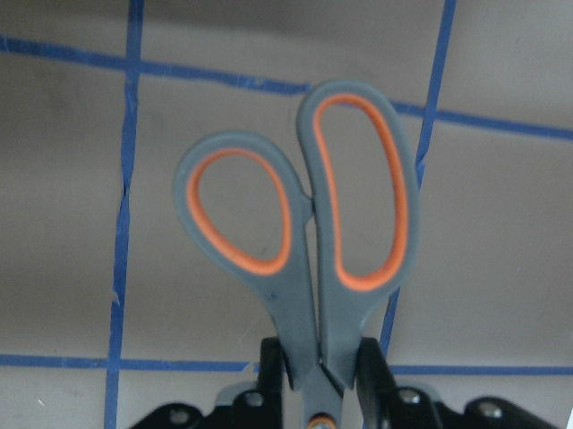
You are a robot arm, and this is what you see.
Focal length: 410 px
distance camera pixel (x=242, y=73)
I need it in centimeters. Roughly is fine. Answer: 32 centimeters
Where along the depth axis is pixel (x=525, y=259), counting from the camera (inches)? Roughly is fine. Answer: 16 inches
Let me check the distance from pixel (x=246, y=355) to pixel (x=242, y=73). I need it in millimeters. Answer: 238 millimeters
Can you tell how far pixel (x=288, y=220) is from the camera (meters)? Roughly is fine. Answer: 0.14 meters
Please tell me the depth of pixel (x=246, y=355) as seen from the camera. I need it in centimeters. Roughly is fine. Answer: 37 centimeters
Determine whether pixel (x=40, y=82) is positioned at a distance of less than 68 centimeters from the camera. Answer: yes
